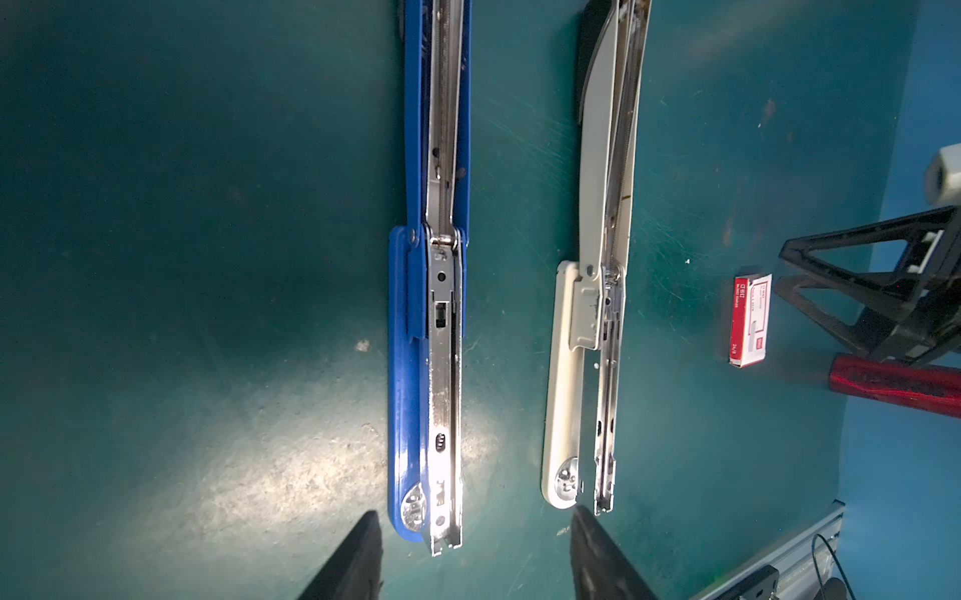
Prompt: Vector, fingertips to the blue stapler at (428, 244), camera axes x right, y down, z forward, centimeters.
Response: (-1.8, -8.5, 4.8)

